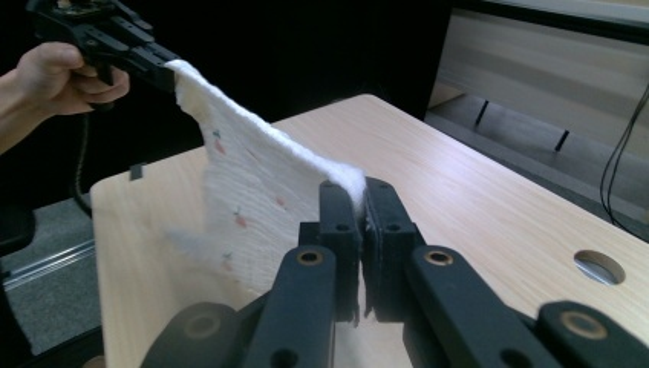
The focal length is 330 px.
Input: What is the depth value of point (580, 98) in centimeters?
Output: 128 cm
Input: Estimate the true distance between point (585, 180) and point (580, 98). I need it in centimeters.
Output: 41 cm
Input: Of point (189, 175) and point (429, 287), which one is farther from the camera?
Output: point (189, 175)
Input: Verify: point (582, 312) has smaller depth from the camera than point (585, 180). Return a boolean.
Output: true
Input: Guess how far point (648, 256) is from the lens. I need it in centimeters.
Output: 40 cm
